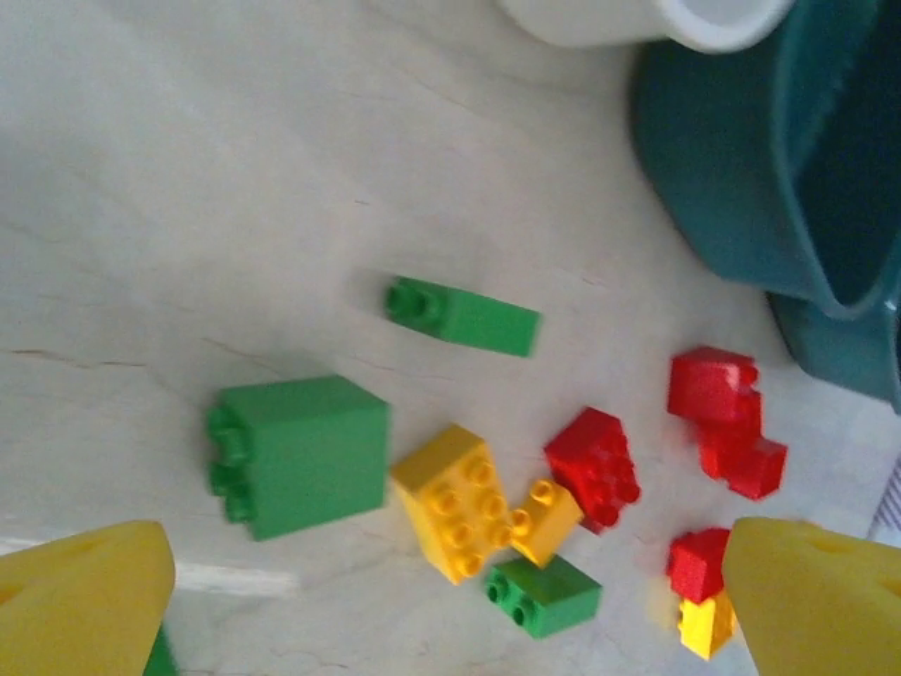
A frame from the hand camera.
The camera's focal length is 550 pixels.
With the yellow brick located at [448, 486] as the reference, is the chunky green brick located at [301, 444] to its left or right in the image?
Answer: left
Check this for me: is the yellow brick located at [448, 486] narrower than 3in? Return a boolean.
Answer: true
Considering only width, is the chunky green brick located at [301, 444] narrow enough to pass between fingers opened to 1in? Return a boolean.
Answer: false
